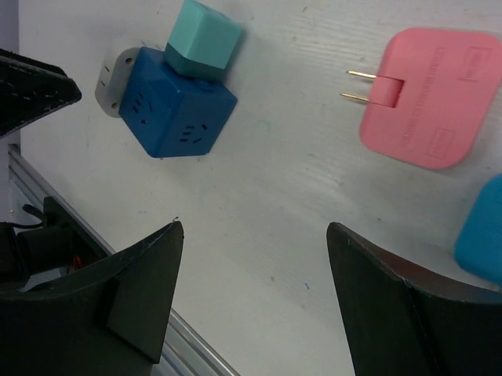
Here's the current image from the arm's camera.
(1) After a horizontal flip of the picture, which one should I tell a viewer is the rightmost, the pink plug located at <436, 82> or the light blue socket block located at <205, 35>? Return JSON.
Solution: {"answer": "the light blue socket block"}
(2) Relative to the white plug located at <119, 60>, is steering to the right a move toward or away from it? Return JSON.
Solution: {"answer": "away from"}
(3) As a diptych made by cutting this image in two, which panel omits the pink plug located at <436, 82>, left or right? Return JSON.
Solution: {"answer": "left"}
(4) When handing tools across in bottom-to-top image order, which of the light blue socket block located at <205, 35> or the blue socket cube located at <176, 115> passes over last? Return JSON.
Solution: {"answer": "the light blue socket block"}
(5) If x-coordinates increased from the right edge toward the left edge, would the light blue socket block located at <205, 35> have a higher x-coordinate than the white plug located at <119, 60>? Return JSON.
Solution: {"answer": "no"}
(6) Towing the pink plug located at <436, 82> and the white plug located at <119, 60> away from the lens together, is the white plug located at <119, 60> the trailing one? Return JSON.
Solution: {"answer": "no"}
